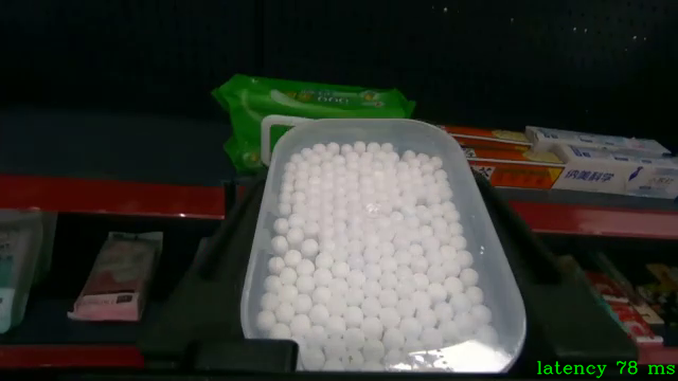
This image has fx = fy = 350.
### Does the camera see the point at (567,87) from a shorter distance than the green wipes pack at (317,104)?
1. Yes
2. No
2

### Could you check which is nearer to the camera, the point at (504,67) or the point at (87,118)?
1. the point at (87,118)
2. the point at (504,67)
1

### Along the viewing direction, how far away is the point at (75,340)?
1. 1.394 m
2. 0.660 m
2

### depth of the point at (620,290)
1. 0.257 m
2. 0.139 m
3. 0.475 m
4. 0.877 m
4

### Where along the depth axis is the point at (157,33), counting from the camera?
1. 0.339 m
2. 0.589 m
2

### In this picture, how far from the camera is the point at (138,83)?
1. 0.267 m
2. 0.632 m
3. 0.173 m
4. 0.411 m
2

